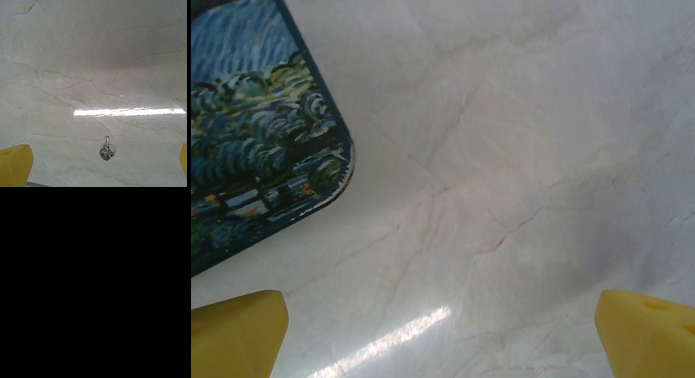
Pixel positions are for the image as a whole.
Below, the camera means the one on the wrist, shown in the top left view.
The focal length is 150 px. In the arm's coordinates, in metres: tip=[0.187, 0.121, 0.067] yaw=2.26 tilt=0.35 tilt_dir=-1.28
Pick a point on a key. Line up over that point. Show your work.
Key: pixel (106, 149)
Going straight down, the gripper lands at: (125, 111)
Offset right in the picture ≈ -0.021 m
Offset up in the picture ≈ -0.050 m
Picture right, in the arm's axes = (cos(yaw), sin(yaw)) = (cos(2.26), sin(2.26)) = (-0.636, 0.772)
Picture up, in the arm's axes = (-sin(yaw), cos(yaw)) = (-0.772, -0.636)
Move = offset right × picture right + offset up × picture up = -0.021 × (-0.636, 0.772) + (-0.050) × (-0.772, -0.636) = (0.052, 0.016) m
Goal = tip + move = (0.187, 0.121) + (0.052, 0.016) = (0.239, 0.137) m
Distance to move = √(0.052² + 0.016²) = 0.054 m
Lined up already (within 0.02 m)? 0.054 ≥ 0.02, so no
